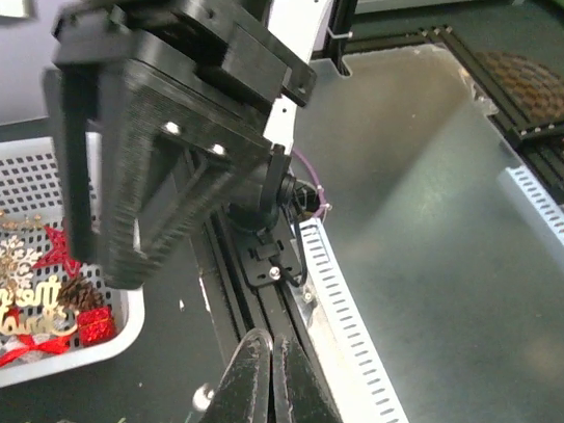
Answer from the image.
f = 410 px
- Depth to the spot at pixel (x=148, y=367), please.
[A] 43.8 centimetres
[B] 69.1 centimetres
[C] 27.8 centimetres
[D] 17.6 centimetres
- A
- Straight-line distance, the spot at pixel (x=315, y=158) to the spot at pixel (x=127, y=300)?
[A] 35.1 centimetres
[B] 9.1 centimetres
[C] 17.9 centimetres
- A
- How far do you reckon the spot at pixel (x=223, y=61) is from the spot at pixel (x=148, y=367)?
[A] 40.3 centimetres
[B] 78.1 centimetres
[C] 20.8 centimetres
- A
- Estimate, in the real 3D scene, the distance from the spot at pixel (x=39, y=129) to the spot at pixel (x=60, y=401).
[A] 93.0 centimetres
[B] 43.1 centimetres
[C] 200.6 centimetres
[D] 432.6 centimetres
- B
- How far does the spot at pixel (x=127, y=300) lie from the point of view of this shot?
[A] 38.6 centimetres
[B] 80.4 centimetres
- A
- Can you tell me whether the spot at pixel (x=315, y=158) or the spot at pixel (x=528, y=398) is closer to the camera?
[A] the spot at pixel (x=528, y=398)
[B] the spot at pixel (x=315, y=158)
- A
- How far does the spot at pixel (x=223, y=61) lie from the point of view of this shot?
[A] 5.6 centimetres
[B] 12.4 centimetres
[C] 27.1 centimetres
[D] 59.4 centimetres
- B
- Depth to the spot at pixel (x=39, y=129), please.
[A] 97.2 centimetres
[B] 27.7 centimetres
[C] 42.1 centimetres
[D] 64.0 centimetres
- D
